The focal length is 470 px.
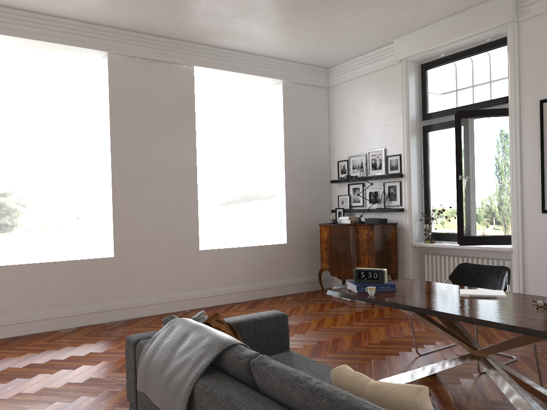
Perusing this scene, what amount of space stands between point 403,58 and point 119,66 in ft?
13.6

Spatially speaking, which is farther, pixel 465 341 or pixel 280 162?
pixel 280 162

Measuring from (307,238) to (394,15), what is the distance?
12.6 ft

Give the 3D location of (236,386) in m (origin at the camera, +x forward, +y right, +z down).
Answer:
(2.20, -0.17, 0.79)

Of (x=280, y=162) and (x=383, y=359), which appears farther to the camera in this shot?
(x=280, y=162)

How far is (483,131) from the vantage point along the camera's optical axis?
6.11 meters

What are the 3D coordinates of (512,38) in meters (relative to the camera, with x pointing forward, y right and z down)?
(5.77, 2.91, -2.15)

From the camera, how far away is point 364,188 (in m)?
7.91

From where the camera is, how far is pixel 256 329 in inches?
140

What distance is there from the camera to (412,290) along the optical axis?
3.98 m

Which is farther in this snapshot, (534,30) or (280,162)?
(280,162)

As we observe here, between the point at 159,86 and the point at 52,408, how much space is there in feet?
15.2

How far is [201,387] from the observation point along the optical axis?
226cm

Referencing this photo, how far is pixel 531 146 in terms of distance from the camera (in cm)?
566

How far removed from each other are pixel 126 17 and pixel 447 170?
491cm

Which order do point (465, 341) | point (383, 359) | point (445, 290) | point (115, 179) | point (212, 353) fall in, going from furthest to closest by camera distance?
point (115, 179)
point (383, 359)
point (445, 290)
point (465, 341)
point (212, 353)

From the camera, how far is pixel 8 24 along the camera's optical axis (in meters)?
5.72

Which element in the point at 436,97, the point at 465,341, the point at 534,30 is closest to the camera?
the point at 465,341

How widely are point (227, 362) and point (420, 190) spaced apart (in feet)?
18.4

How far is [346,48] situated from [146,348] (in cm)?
612

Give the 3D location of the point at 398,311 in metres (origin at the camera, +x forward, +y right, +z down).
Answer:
(6.58, 1.74, 1.34)

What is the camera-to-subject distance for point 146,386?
8.87ft

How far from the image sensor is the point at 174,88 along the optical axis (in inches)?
274
